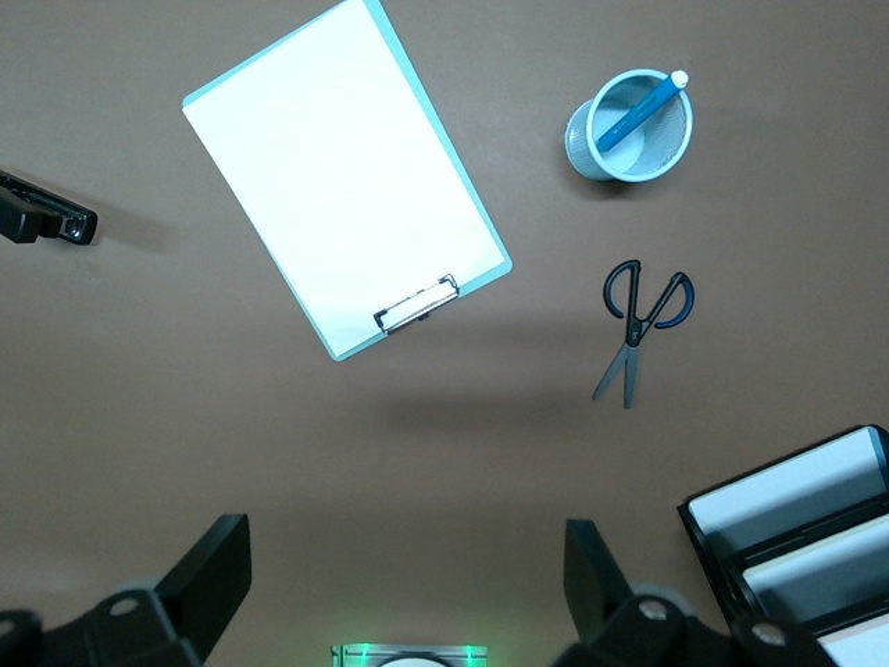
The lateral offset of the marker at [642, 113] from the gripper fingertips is 0.180 m right.
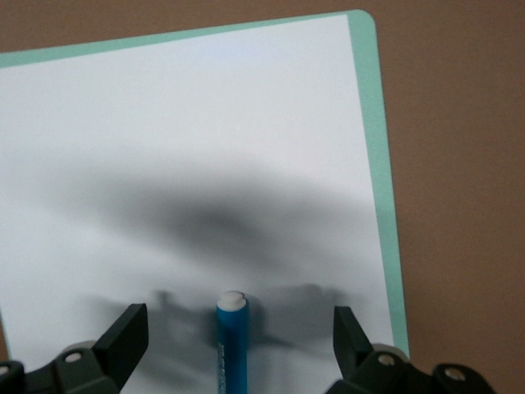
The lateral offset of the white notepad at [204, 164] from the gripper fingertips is 0.021 m left.
